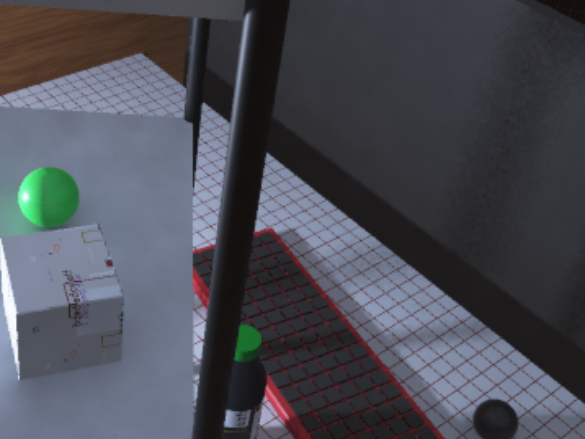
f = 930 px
[INFO] d(the keyboard at pixel (357, 412), the ball at pixel (49, 196)) (m): 0.448
[INFO] further back: the box at pixel (61, 301) or the ball at pixel (49, 196): ball
[INFO] the keyboard at pixel (357, 412) camera depth (m): 0.931
